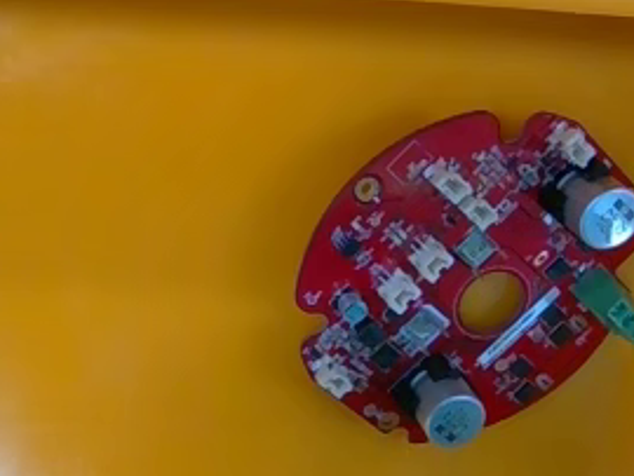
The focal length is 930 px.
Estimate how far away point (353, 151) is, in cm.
23.2
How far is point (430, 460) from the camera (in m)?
0.26
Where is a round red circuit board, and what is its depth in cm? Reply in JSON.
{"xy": [390, 270], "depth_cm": 22.8}
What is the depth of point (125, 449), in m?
0.26
